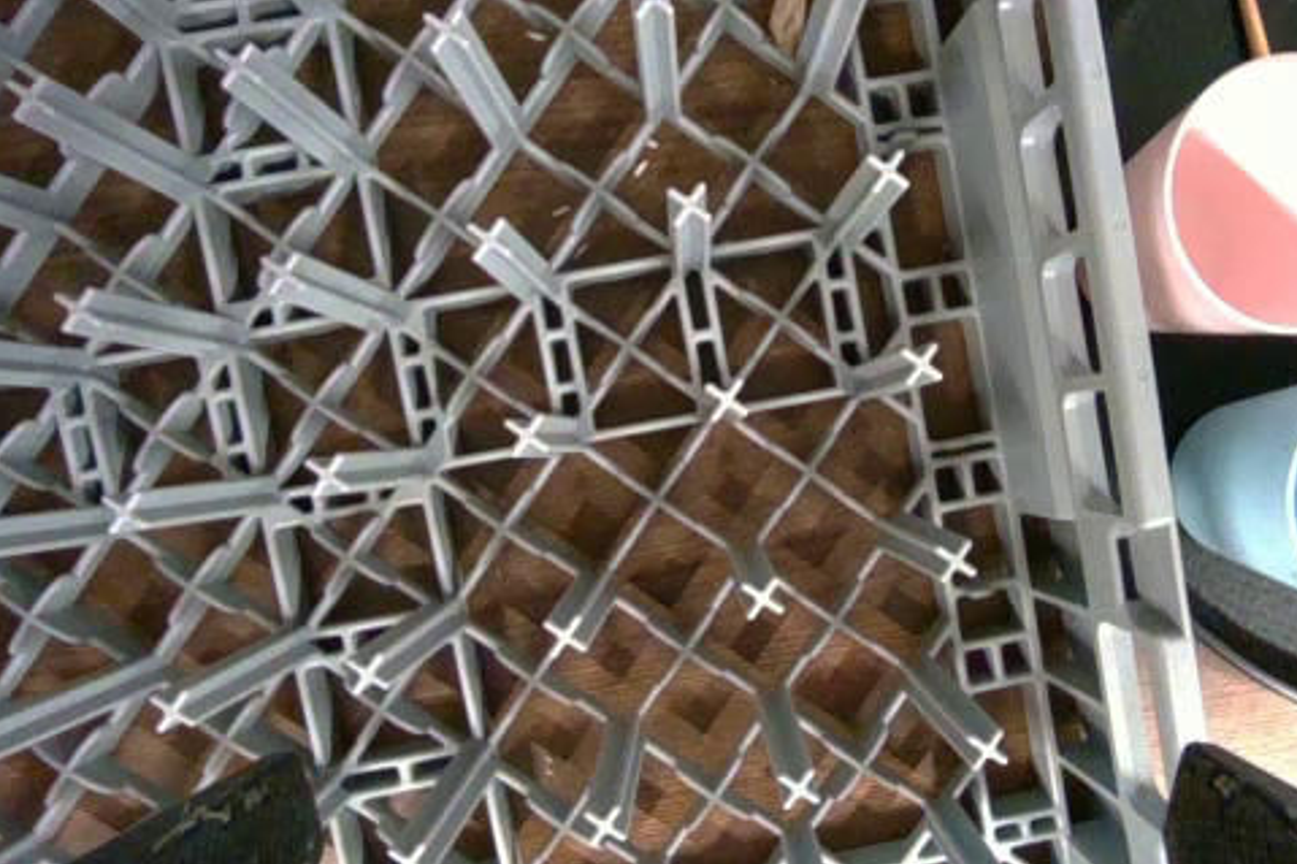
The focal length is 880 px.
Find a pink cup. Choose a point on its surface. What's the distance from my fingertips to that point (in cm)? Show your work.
Where the fingertips would meet: at (739, 798), depth ~ 9.5 cm
Pink cup: at (1279, 177), depth ~ 25.9 cm
Forward = object depth - fingertip depth = 25.9 - 9.5 = 16.4 cm
Right of the fingertips ~ 15.9 cm
Down from the fingertips ~ -12.6 cm
Straight-line distance = sqrt(forward**2 + right**2 + down**2) = sqrt(16.4**2 + 15.9**2 + (-12.6)**2) = 26.1 cm
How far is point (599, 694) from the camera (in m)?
0.323
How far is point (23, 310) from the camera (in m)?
0.301
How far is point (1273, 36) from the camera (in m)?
0.324
